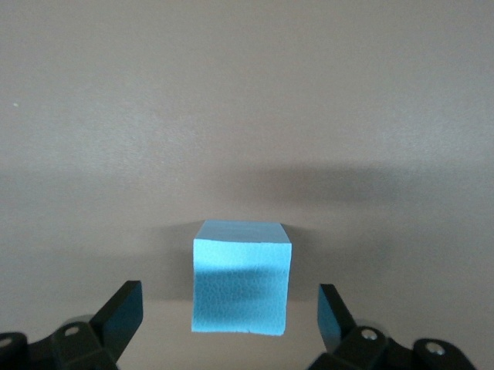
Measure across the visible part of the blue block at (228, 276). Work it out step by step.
Real span ≈ 5.5 cm
Endpoints: (193, 275), (288, 280)
Apparent span = √((288 − 193)² + (280 − 275)²) = 95 px
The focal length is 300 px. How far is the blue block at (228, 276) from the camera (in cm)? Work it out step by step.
Distance from the camera = focal length × real span / apparent span = 300 × 5.5 / 95 = 17.4 cm
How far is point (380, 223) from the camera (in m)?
0.239
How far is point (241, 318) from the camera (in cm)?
17.5
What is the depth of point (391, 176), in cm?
23.6
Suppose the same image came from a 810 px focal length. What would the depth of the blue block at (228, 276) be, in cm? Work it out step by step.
Distance from the camera = focal length × real span / apparent span = 810 × 5.5 / 95 = 46.9 cm
